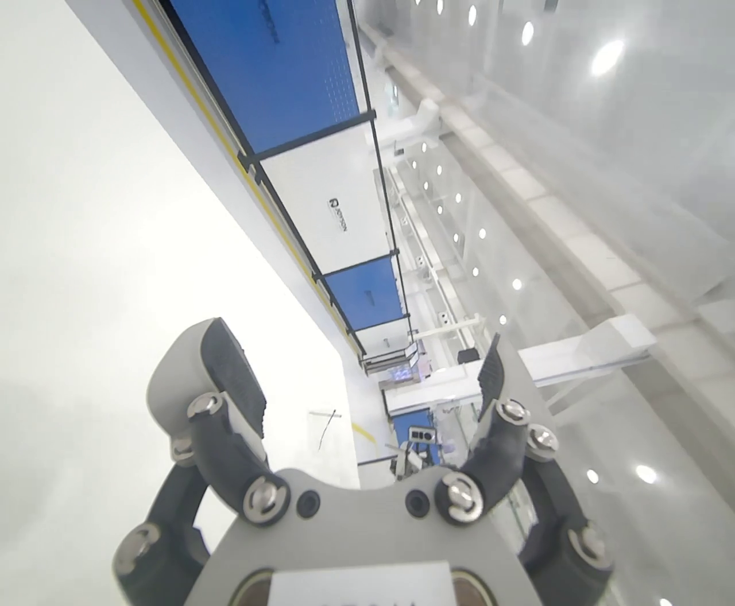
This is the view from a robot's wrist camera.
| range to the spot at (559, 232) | 9.9 ft. |
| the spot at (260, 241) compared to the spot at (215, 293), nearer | The spot at (215, 293). |
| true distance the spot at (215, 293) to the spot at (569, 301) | 13.5 ft. |
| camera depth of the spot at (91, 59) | 0.8 ft. |
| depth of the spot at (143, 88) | 3.8 ft. |
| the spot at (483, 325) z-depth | 15.6 ft. |
